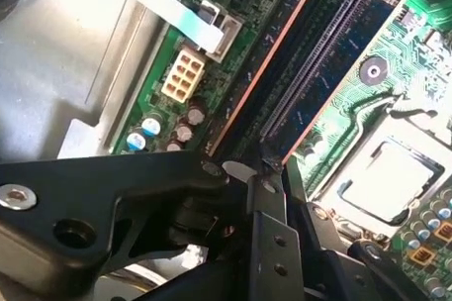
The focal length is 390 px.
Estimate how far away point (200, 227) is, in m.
0.108
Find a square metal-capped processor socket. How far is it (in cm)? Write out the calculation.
Position in the image: (400, 165)
Opposite edges: (350, 220), (428, 133)
Apparent size = √((428 − 350)² + (220 − 133)²) = 117 px
Physical size ≈ 5.5 cm
Depth = focal length × physical size / apparent size = 390 × 5.5 / 117 = 18.3 cm
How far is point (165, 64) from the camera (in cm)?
16.0
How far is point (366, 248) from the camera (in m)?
0.119
